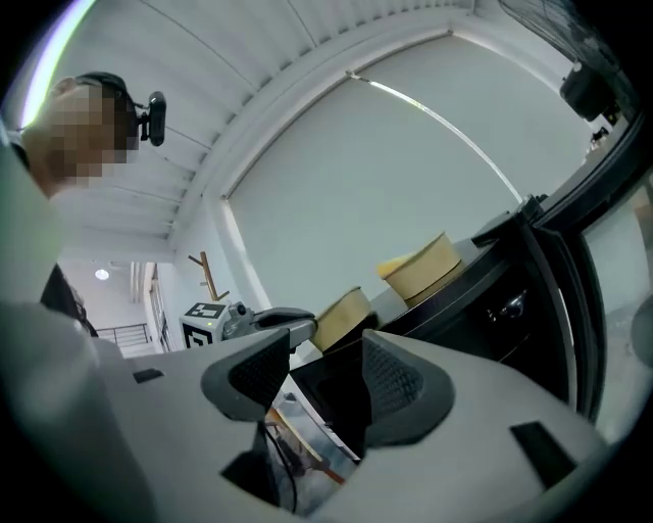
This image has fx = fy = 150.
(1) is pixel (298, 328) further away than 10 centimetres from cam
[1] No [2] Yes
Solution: 2
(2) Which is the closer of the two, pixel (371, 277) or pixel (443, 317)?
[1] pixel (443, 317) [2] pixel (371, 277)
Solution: 1
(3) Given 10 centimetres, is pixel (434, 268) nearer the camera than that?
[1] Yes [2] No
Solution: 2
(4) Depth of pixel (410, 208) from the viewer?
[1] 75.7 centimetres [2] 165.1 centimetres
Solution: 1
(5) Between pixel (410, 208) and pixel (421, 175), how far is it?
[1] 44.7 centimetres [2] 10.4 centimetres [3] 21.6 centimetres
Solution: 3
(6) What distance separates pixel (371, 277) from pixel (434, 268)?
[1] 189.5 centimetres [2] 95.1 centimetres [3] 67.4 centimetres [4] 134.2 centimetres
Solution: 3
